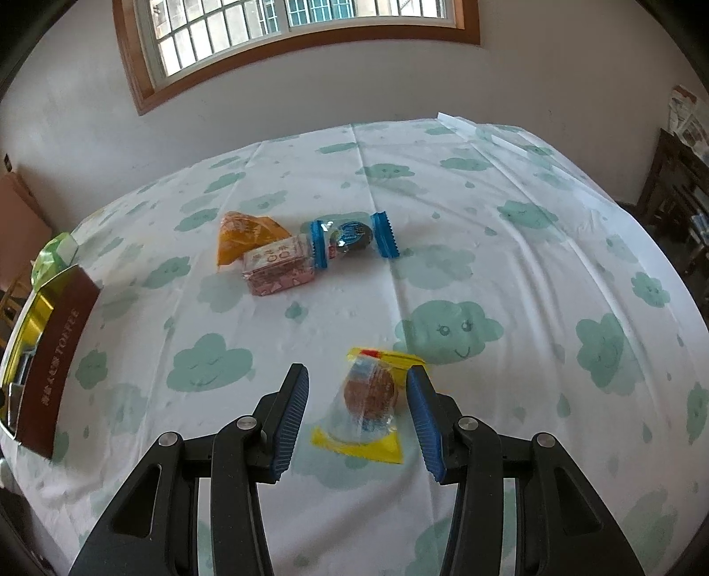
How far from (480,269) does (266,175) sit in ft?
1.001

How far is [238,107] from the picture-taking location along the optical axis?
2.853ft

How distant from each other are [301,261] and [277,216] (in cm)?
10.8

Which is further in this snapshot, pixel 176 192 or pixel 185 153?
pixel 185 153

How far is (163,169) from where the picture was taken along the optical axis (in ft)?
3.357

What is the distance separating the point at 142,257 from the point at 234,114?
3.299 feet

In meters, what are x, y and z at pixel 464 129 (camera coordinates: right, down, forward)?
(0.191, -0.300, 0.382)

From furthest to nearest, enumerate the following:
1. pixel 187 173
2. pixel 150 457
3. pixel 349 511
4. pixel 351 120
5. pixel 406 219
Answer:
1. pixel 351 120
2. pixel 187 173
3. pixel 406 219
4. pixel 349 511
5. pixel 150 457

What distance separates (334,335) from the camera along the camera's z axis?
0.165 m

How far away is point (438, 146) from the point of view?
13.44 inches

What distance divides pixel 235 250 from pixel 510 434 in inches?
8.63

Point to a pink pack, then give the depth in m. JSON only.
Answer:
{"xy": [278, 265], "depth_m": 0.177}

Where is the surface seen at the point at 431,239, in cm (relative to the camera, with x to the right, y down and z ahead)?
(6.1, -4.9, 21.0)

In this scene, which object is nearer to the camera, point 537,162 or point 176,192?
point 537,162

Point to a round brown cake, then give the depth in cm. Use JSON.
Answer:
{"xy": [370, 398], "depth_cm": 10.5}

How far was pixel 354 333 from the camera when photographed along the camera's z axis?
0.540ft

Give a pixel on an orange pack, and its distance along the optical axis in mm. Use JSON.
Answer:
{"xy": [246, 234], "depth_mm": 203}

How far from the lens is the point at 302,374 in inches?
4.21

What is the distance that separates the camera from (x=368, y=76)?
2.648 ft

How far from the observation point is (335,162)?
33.1 centimetres

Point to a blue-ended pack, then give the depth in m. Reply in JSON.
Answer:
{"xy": [352, 236], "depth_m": 0.193}
